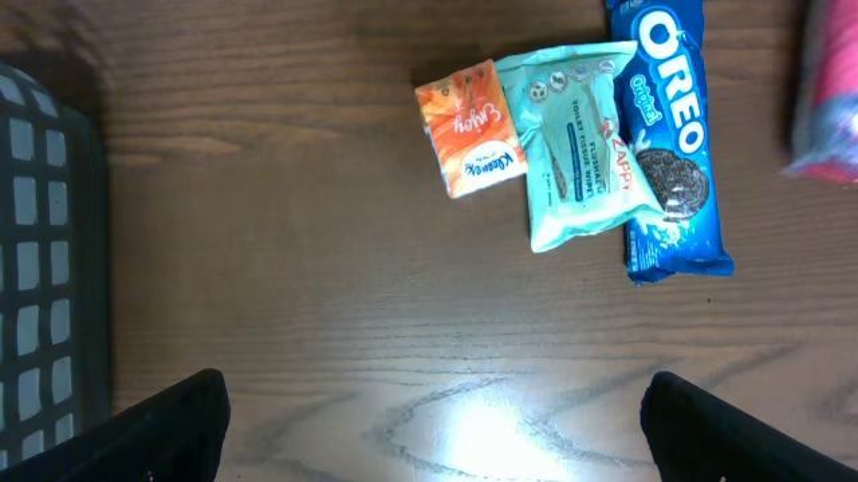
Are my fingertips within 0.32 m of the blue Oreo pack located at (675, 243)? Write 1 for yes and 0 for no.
1

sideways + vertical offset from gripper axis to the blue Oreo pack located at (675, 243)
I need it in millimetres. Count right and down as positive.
+149, +45

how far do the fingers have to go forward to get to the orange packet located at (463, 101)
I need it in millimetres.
212

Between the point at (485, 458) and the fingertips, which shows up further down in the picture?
the point at (485, 458)

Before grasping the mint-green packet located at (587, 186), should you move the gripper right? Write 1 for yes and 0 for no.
1

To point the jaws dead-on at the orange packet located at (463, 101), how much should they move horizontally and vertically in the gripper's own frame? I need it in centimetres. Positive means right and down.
+1.9, -3.2

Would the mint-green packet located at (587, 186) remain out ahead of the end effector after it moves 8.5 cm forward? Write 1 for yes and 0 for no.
1

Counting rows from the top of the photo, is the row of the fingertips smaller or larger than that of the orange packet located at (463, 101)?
larger

